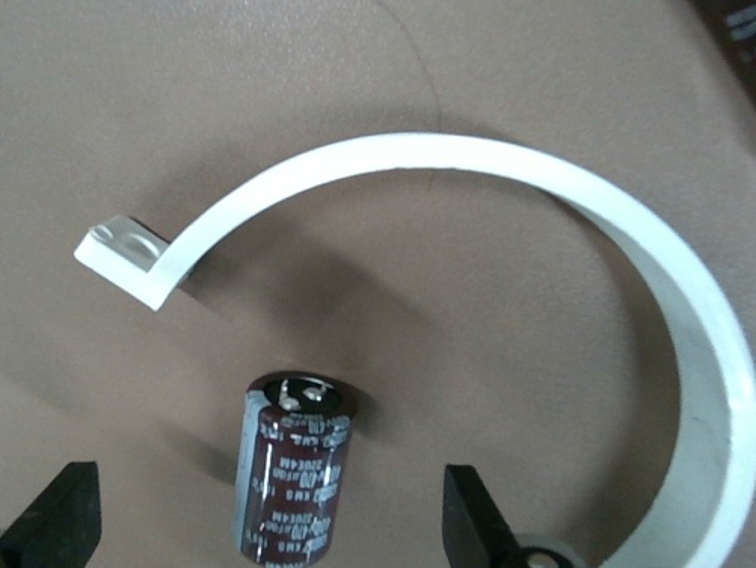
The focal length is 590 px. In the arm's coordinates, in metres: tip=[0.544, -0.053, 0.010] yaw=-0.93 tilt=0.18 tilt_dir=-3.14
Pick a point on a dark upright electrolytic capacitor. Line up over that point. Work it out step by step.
Dark upright electrolytic capacitor: pixel (296, 473)
Where the gripper would land: (271, 496)
Error right in the picture ≈ 0.009 m
Error up in the picture ≈ 0.015 m
Picture right, in the arm's axes = (cos(yaw), sin(yaw)) = (cos(-0.93), sin(-0.93)) = (0.598, -0.802)
Picture up, in the arm's axes = (-sin(yaw), cos(yaw)) = (0.802, 0.598)
Move = error right × picture right + error up × picture up = 0.009 × (0.598, -0.802) + 0.015 × (0.802, 0.598) = (0.017, 0.002) m
New position = tip + move = (0.544, -0.053) + (0.017, 0.002) = (0.561, -0.051) m
Length of the move = √(0.017² + 0.002²) = 0.017 m
Lined up already (within 0.02 m)? 0.017 < 0.02, so yes
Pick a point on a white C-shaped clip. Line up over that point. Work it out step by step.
White C-shaped clip: pixel (470, 156)
Where the gripper would land: (271, 496)
Error right in the picture ≈ 0.049 m
Error up in the picture ≈ 0.094 m
Picture right, in the arm's axes = (cos(yaw), sin(yaw)) = (cos(-0.93), sin(-0.93)) = (0.598, -0.802)
Picture up, in the arm's axes = (-sin(yaw), cos(yaw)) = (0.802, 0.598)
Move = error right × picture right + error up × picture up = 0.049 × (0.598, -0.802) + 0.094 × (0.802, 0.598) = (0.105, 0.017) m
New position = tip + move = (0.544, -0.053) + (0.105, 0.017) = (0.649, -0.036) m
Length of the move = √(0.105² + 0.017²) = 0.106 m
Lined up already (within 0.02 m)? 0.106 ≥ 0.02, so no
